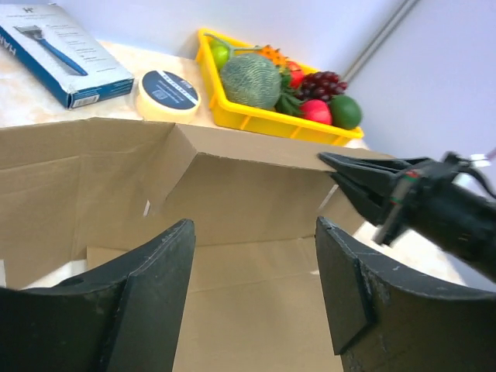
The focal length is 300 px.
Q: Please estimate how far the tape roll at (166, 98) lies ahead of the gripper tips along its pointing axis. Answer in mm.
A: 336 millimeters
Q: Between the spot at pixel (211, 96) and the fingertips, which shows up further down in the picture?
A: The fingertips
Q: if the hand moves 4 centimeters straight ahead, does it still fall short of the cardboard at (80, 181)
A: Yep
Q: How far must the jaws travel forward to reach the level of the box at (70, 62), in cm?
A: 33.5 centimeters
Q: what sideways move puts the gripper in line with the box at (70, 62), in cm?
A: Left by 26.9 centimeters
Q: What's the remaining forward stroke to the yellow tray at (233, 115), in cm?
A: 36.9 centimeters
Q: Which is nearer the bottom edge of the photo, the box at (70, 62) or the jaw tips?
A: The jaw tips
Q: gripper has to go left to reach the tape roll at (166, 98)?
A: Yep
